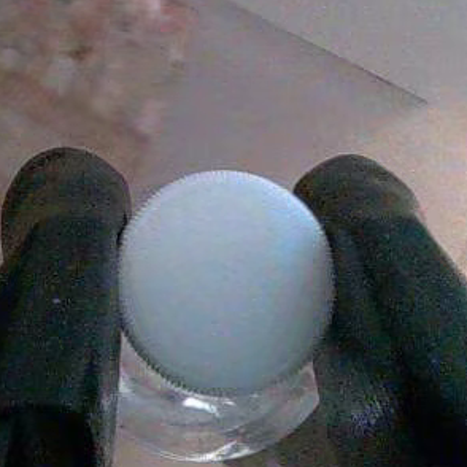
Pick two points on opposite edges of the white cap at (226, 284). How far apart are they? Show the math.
Real size ≈ 2.7 cm
Endpoints: (226, 172), (226, 393)
Size in pixels = 393 - 172 = 221 px
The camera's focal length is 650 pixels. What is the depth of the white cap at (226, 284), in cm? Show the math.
Depth = focal length · real size / size in pixels = 650 · 2.7 / 221 = 7.9 cm
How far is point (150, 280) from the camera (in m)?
0.080
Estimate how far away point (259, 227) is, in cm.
8.0
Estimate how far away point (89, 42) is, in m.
0.637
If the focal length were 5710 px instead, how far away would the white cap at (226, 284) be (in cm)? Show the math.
Depth = focal length · real size / size in pixels = 5710 · 2.7 / 221 = 69.8 cm
